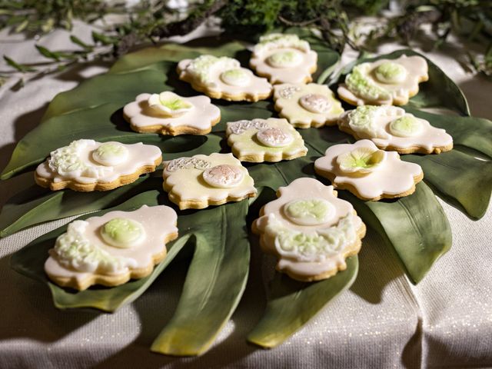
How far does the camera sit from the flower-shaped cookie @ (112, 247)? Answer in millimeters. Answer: about 547 mm
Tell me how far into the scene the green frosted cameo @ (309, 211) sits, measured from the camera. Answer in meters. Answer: about 0.566 m
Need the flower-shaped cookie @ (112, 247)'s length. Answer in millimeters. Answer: about 81 mm
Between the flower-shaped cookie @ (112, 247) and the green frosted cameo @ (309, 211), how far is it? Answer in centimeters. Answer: about 12.1 cm
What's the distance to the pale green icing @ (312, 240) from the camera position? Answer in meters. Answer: about 0.547 m
